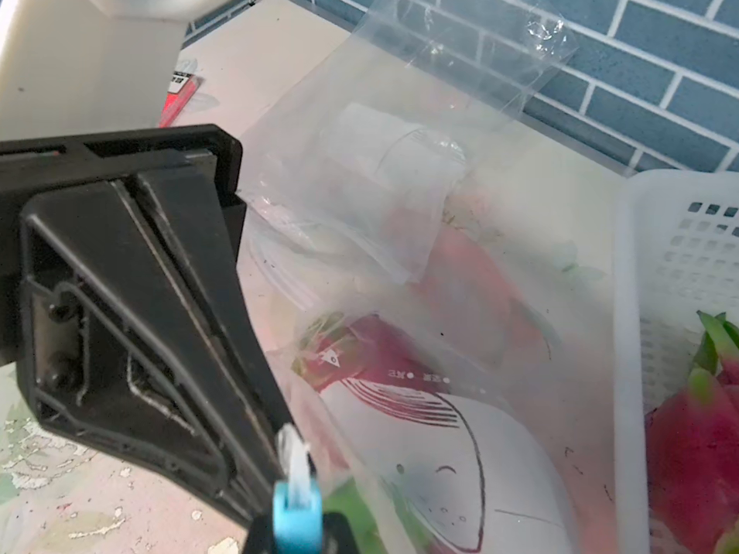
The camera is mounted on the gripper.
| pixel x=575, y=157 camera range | 54.7cm |
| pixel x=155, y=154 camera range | 12.3cm |
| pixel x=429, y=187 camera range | 51.8cm |
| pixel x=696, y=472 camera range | 31.4cm |
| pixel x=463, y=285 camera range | 47.0cm |
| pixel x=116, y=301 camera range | 10.3cm |
